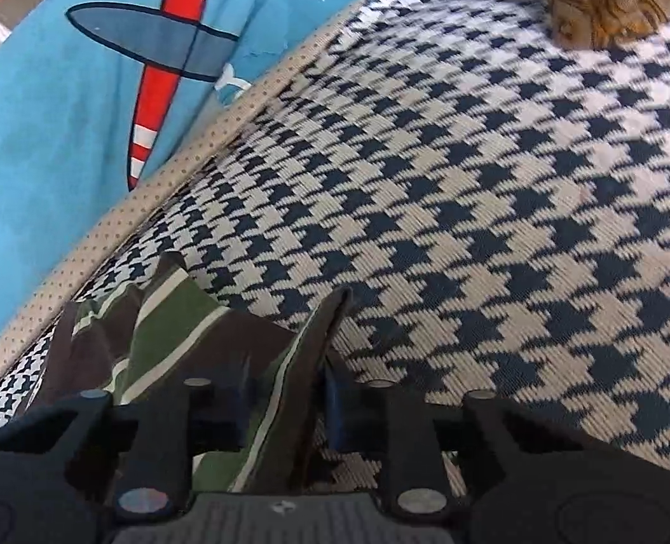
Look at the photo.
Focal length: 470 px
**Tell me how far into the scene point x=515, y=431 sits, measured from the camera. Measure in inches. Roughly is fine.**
3 inches

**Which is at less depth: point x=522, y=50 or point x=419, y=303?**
point x=419, y=303

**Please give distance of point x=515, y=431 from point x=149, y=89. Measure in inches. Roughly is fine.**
13 inches

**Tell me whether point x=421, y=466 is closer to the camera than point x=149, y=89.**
yep

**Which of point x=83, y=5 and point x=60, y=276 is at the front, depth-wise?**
point x=83, y=5

